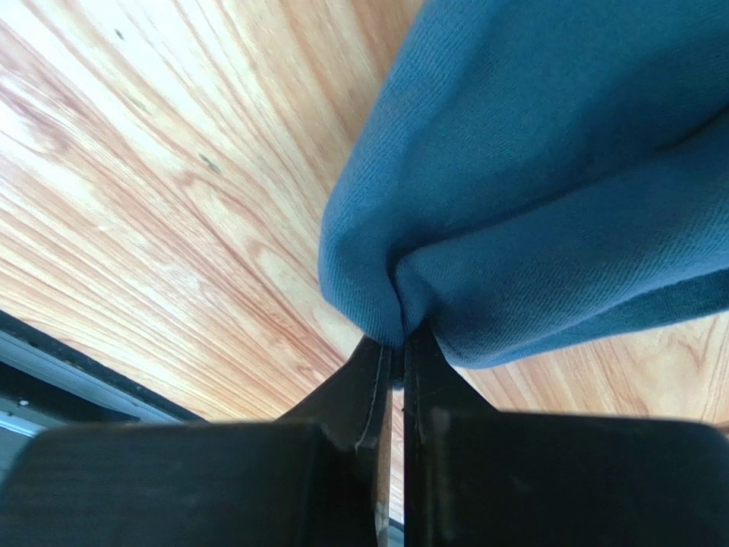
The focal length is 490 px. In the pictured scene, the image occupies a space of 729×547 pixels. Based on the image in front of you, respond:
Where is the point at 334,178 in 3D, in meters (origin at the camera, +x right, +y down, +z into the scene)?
(-0.006, -0.021, 0.109)

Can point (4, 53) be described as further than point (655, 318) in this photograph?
No

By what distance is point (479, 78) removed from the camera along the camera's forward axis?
93 millimetres

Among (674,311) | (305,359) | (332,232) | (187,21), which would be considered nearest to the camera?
(187,21)

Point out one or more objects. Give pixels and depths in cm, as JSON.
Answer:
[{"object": "cloth", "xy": [623, 149], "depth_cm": 10.7}]

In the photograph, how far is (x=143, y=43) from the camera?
0.085m

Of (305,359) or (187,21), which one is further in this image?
(305,359)

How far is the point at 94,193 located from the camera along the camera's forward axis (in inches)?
4.31

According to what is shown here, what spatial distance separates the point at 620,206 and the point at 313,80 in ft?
0.238

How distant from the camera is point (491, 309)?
124mm

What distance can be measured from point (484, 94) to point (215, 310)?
9.4 cm

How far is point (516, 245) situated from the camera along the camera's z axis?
0.385 ft

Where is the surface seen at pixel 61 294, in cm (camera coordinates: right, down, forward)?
(-8.0, 0.6, 13.5)

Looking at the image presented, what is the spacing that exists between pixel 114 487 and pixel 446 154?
89mm

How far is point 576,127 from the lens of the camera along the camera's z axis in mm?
102

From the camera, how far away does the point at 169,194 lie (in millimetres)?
110

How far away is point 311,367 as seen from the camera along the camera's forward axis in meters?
0.170

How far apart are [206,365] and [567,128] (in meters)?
0.131
